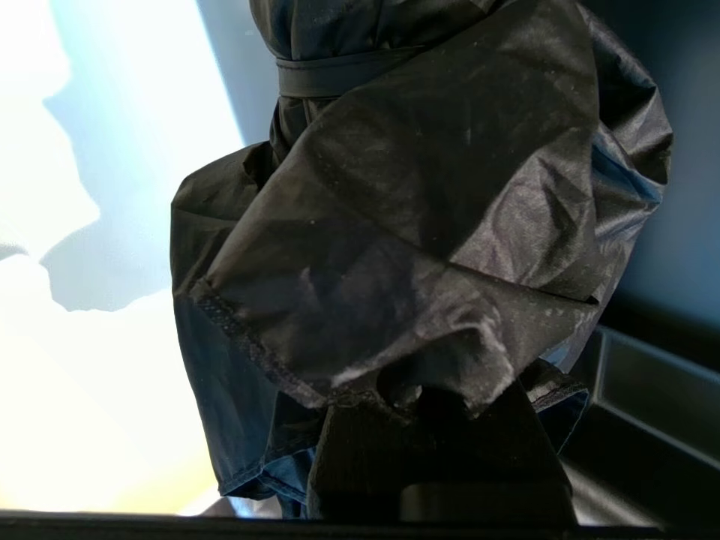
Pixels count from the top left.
(1) How far does point (41, 145) sit from point (187, 493) (cm)? Return JSON.
Solution: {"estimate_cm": 32.0}
(2) How far does point (124, 487) sit from point (96, 229) (cm)? Return JSON.
Solution: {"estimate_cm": 22.3}
(3) How far does point (61, 244) sit from point (20, 342) (cm)? Return JSON.
Solution: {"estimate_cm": 7.3}
(4) How far back from the lens is point (51, 106) (cm)? Return JSON.
Solution: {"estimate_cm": 27.6}
(5) What is the depth value of point (187, 493) (cm)? Return JSON.
Solution: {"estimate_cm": 43.9}
(6) How much distance separates the camera from point (124, 487) (cm)? Return JSON.
Solution: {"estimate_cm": 40.0}
